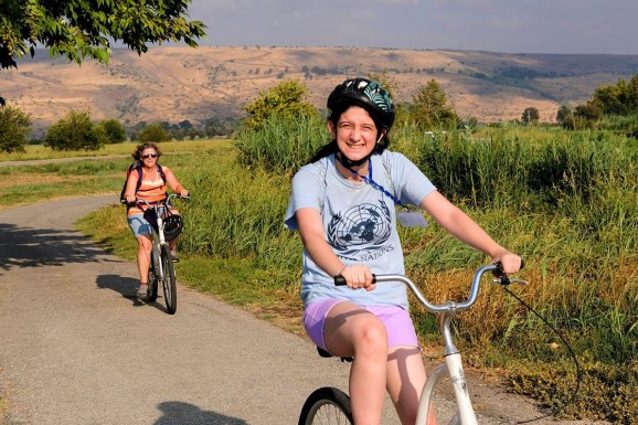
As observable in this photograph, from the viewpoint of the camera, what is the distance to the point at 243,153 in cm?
1736

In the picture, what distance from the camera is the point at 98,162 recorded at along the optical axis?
51422 mm

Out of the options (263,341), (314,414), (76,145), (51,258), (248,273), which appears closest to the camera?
(314,414)

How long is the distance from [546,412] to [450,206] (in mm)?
2729

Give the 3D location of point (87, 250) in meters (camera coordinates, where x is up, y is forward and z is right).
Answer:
(-0.70, 16.47, -4.32)

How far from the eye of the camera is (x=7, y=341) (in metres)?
8.31

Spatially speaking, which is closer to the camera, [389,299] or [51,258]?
[389,299]

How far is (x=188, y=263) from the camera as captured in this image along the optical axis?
43.7ft

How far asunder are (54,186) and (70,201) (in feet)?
21.6

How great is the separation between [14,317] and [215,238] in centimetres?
448

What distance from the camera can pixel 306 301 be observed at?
3703 millimetres

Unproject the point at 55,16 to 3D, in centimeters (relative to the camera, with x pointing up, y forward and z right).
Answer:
(256, 1145, -343)

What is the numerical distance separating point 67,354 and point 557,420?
168 inches

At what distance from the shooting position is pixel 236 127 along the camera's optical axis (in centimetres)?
1858

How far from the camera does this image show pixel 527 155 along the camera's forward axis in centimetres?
1327

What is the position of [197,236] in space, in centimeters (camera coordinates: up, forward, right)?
(-38, 1393, -193)

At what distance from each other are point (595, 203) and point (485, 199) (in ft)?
5.81

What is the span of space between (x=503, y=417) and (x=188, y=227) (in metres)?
9.32

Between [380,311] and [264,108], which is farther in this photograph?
[264,108]

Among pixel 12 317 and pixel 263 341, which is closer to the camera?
pixel 263 341

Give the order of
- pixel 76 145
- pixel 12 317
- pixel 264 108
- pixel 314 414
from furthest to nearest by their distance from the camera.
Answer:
pixel 76 145 → pixel 264 108 → pixel 12 317 → pixel 314 414

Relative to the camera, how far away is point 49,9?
1096cm

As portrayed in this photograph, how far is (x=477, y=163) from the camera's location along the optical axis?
13180mm
